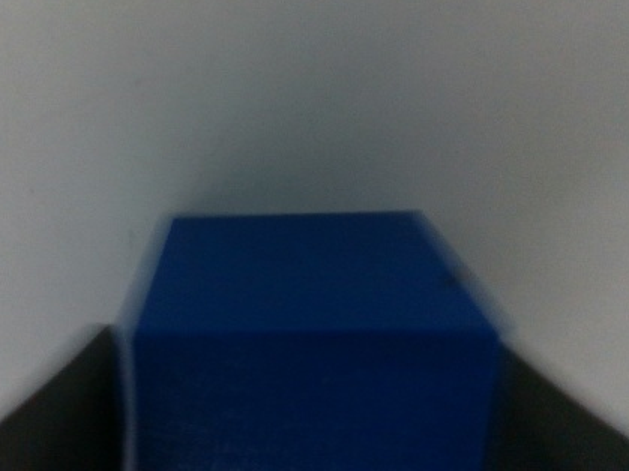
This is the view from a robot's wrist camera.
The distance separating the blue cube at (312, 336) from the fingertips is 3.0cm.
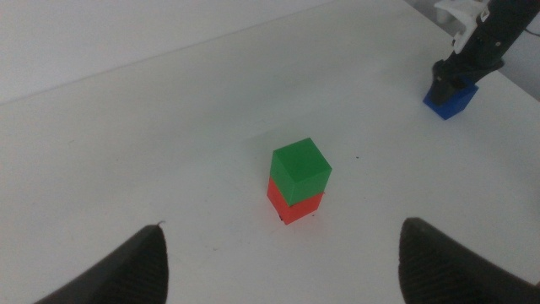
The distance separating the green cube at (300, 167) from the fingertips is 30.2cm.
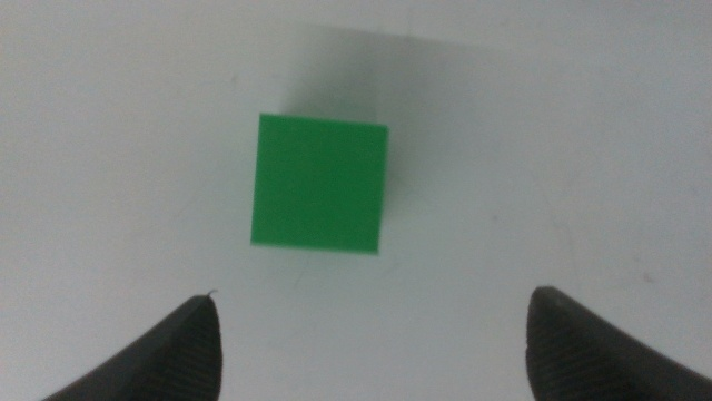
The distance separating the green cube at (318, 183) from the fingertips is 8.3cm.
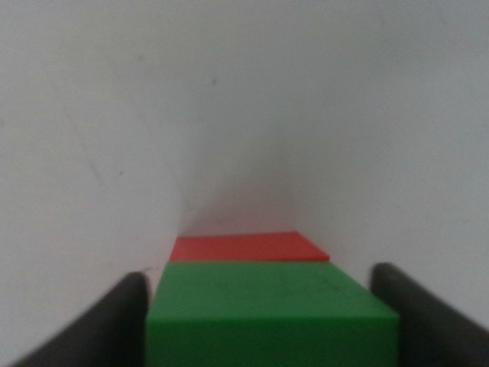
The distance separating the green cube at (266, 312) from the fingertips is 2.3cm.
